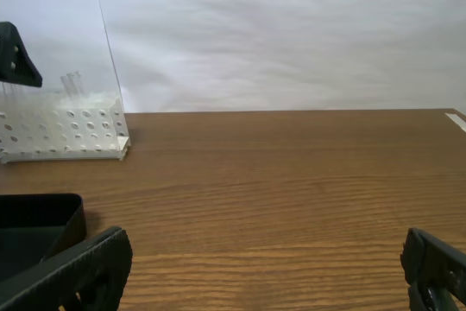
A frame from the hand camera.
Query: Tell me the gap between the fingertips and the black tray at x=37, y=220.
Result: approximately 13.7 inches
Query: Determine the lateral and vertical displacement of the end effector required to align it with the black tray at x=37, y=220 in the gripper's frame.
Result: 10.5 inches to the left; 5.6 inches down
